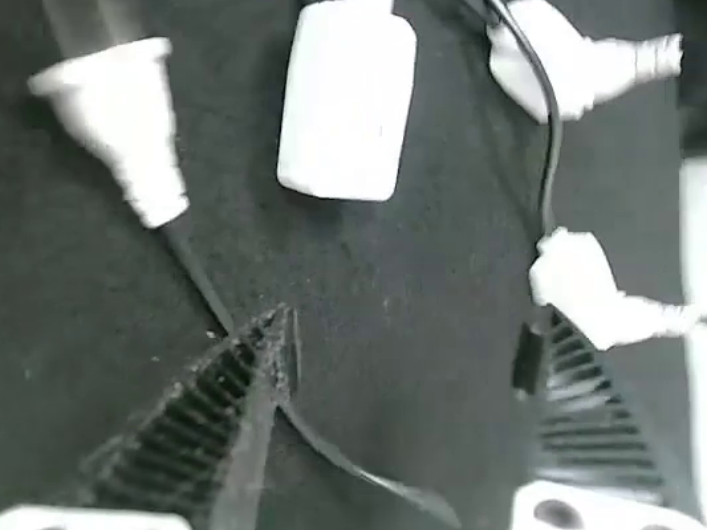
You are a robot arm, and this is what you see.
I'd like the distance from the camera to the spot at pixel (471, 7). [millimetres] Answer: 209
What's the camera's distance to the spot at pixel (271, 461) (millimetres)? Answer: 172
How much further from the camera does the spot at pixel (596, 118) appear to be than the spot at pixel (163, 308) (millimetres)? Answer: 148
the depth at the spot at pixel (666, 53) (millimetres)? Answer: 215
